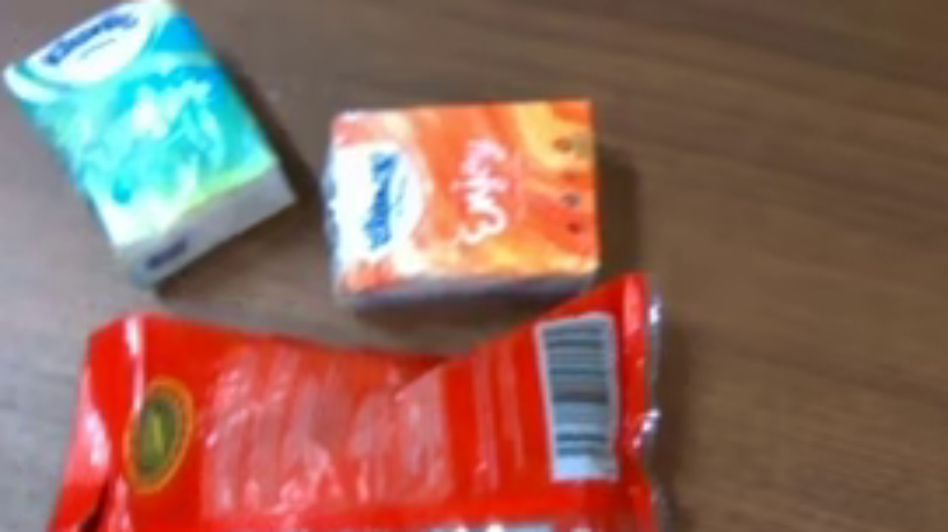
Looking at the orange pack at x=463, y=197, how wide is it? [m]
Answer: Maybe 0.074 m.
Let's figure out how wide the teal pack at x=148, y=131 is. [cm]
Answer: It measures about 5.2 cm.
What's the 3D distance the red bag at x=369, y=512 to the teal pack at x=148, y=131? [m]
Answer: 0.127 m
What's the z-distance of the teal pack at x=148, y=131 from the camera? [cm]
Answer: It's about 31.7 cm away.
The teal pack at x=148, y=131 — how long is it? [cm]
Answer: I'd guess 7.5 cm.
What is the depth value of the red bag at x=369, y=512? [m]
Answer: Looks like 0.277 m.
